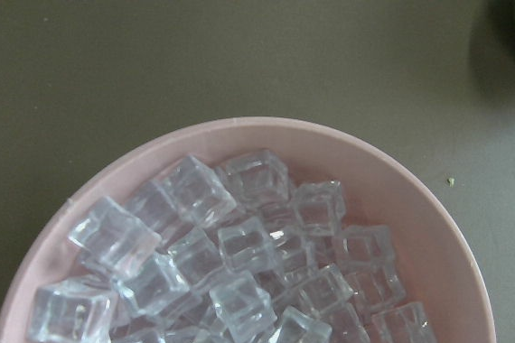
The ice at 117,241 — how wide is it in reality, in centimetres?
2.8 cm
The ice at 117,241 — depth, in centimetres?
16.4 cm
